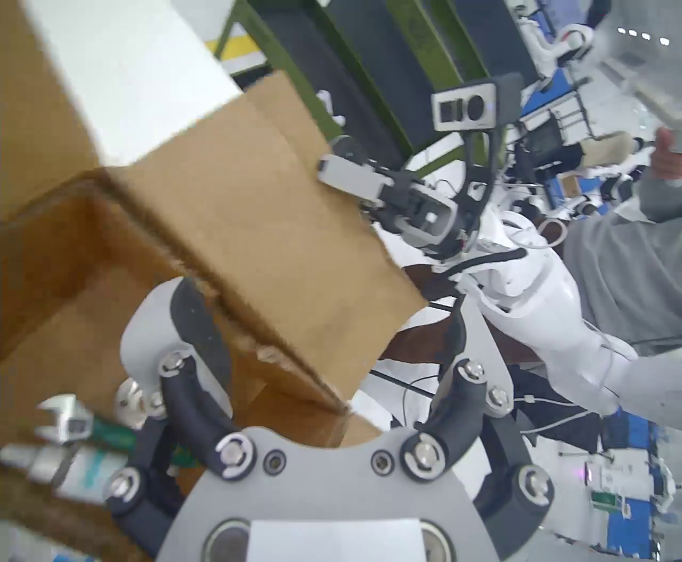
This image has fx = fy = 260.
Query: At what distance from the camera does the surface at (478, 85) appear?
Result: 7.0 in
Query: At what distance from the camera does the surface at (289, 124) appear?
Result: 6.9 in
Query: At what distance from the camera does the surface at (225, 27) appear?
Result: 25.7 in
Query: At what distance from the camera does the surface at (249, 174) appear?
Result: 6.5 in
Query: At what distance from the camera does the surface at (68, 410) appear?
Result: 8.0 in
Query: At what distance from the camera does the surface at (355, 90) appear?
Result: 35.8 in
